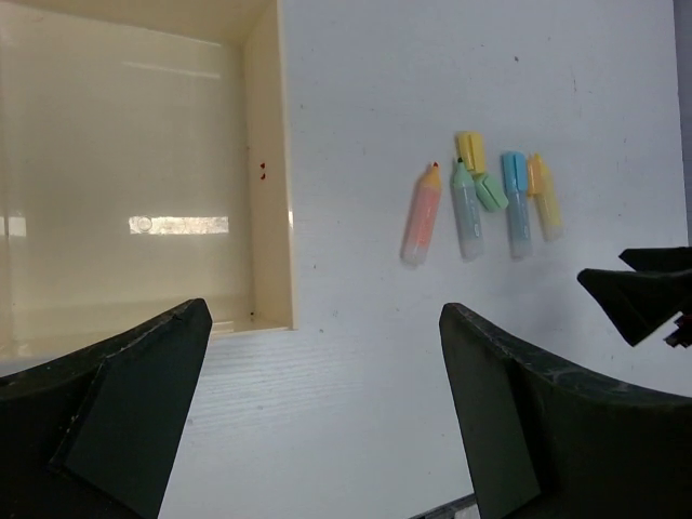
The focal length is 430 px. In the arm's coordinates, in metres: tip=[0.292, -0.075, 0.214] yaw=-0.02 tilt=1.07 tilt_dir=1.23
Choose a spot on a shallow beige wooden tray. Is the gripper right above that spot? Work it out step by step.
Shallow beige wooden tray: pixel (145, 194)
Spot straight below the gripper: (205, 307)
Offset right in the picture ≈ -0.046 m
Offset up in the picture ≈ 0.080 m
Picture right, in the arm's axes = (cos(yaw), sin(yaw)) = (cos(-0.02), sin(-0.02)) = (1.000, -0.020)
Picture up, in the arm's axes = (-sin(yaw), cos(yaw)) = (0.020, 1.000)
Move = offset right × picture right + offset up × picture up = -0.046 × (1.000, -0.020) + 0.080 × (0.020, 1.000) = (-0.044, 0.081) m
Goal = tip + move = (0.292, -0.075) + (-0.044, 0.081) = (0.248, 0.006) m
Length of the move = √((-0.044)² + 0.081²) = 0.092 m
Lined up (within 0.02 m)? 0.092 ≥ 0.02, so no
